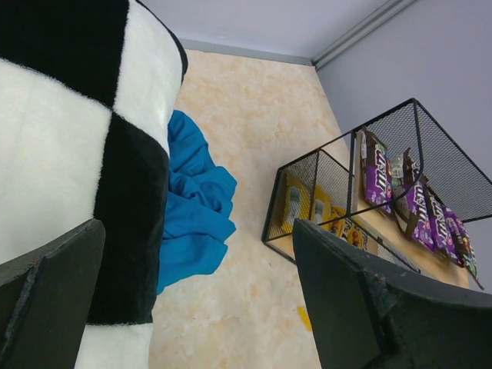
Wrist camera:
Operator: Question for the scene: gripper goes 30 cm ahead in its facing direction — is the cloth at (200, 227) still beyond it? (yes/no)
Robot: No.
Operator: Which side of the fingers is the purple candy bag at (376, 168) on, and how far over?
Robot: Right by 24.0 cm.
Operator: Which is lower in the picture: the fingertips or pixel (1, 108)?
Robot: The fingertips.
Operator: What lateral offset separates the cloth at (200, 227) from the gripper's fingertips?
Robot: Right by 0.3 cm.
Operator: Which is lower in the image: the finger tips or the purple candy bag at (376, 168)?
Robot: The finger tips.
